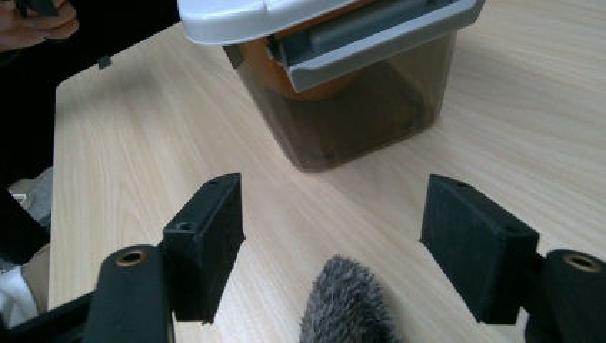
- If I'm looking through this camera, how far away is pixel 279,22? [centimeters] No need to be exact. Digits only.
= 13
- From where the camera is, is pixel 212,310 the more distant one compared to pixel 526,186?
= No
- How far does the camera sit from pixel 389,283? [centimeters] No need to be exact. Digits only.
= 17
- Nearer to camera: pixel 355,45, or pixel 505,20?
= pixel 355,45
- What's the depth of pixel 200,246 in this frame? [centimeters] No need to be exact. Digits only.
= 7
